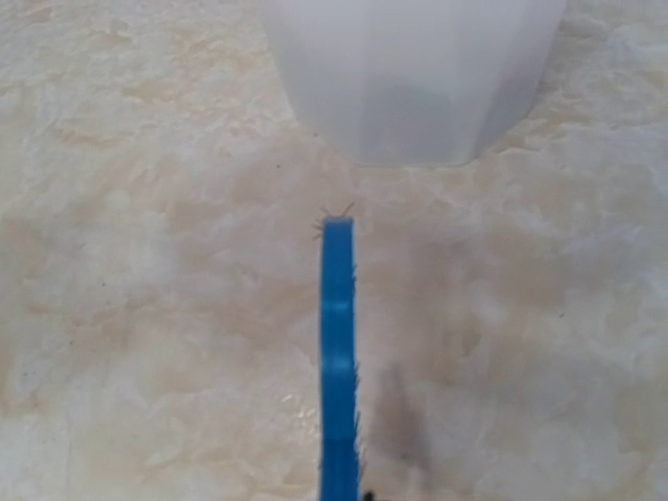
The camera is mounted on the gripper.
Input: What's the camera's distance to pixel column 558, row 162?
(a) 111 centimetres
(b) 16 centimetres
(c) 58 centimetres
(d) 30 centimetres
Output: (d) 30 centimetres
Input: Is the camera closer to pixel column 37, row 49 than to pixel column 424, row 116?
(a) Yes
(b) No
Output: (b) No
Input: Determine whether pixel column 32, row 310 is positioned at a distance of less than 60 centimetres from the camera.
(a) Yes
(b) No
Output: (a) Yes
Input: What's the camera depth reading for pixel column 648, row 175?
(a) 29 centimetres
(b) 16 centimetres
Output: (a) 29 centimetres
Input: farther from camera: pixel column 629, row 397 or pixel column 597, row 264?
(a) pixel column 597, row 264
(b) pixel column 629, row 397
Output: (a) pixel column 597, row 264
